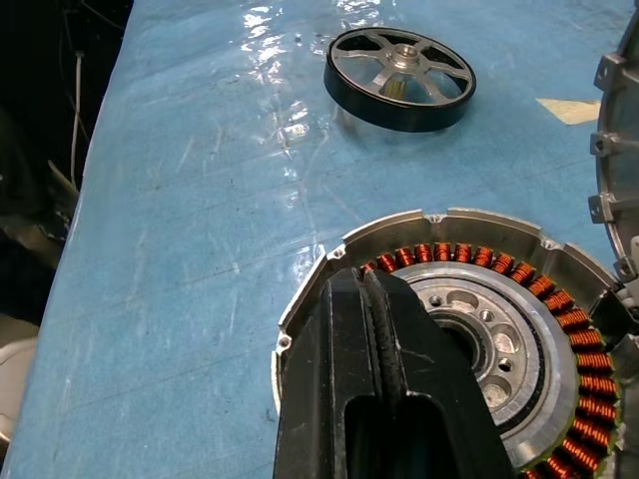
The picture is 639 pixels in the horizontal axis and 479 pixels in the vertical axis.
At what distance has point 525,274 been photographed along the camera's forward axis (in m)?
0.125

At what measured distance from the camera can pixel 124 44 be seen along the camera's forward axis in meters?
0.410

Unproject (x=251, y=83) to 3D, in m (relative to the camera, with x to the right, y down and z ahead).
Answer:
(-0.049, -0.123, 0.304)

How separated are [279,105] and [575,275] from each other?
21.4 cm

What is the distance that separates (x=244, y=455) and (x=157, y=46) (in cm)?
39.0

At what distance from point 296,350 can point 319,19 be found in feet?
1.212

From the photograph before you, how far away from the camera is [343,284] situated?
85mm

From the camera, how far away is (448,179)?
0.685ft

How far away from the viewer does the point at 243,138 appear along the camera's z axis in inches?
10.10

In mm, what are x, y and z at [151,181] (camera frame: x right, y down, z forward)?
(-101, -38, 244)

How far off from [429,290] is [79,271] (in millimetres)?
175

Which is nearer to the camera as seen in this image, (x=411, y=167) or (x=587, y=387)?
(x=587, y=387)

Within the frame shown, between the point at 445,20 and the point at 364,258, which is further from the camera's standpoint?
the point at 445,20

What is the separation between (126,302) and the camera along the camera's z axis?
184mm

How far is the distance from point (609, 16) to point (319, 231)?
300mm

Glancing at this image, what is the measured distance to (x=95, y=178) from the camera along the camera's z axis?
10.22 inches

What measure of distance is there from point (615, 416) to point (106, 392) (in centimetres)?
16.9

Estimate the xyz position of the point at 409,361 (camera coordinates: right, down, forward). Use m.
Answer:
(0.015, 0.019, 0.063)

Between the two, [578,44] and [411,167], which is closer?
[411,167]

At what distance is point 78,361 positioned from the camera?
0.167 metres

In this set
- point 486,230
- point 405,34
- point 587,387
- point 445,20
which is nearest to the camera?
point 587,387

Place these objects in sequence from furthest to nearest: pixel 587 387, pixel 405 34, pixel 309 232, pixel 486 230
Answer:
pixel 405 34
pixel 309 232
pixel 486 230
pixel 587 387

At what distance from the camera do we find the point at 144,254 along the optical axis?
203 millimetres
